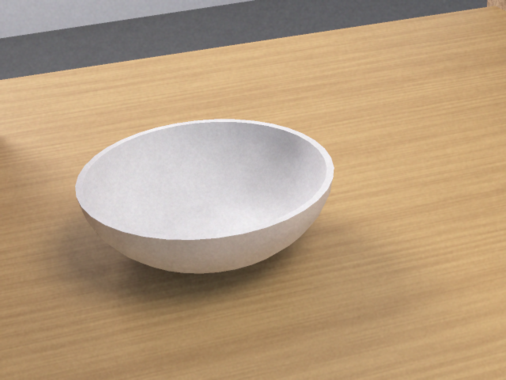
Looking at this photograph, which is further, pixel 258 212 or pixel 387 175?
pixel 387 175

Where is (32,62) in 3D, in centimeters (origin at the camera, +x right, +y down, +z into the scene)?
(-84.3, -48.4, 333.1)

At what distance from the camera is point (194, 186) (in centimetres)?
42.0

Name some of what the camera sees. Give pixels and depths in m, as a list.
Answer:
- bowl [205, 193]: 0.418 m

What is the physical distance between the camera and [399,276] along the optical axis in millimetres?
358

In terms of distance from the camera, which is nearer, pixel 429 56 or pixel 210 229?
pixel 210 229

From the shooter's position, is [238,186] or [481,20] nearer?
[238,186]

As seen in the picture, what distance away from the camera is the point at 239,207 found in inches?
16.03

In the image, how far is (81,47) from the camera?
3.454 m

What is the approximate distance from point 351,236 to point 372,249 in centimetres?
1.4

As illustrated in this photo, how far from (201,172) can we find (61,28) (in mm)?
3419

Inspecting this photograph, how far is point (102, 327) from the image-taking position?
339 millimetres

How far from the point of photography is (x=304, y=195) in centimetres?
39.2

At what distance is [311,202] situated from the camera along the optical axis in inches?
13.68

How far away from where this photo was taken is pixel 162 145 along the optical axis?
1.378 ft

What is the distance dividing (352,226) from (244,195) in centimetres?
5.4

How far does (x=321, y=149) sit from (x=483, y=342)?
0.115 metres

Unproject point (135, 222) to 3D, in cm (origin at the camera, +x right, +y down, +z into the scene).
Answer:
(-5.3, 1.5, 39.5)
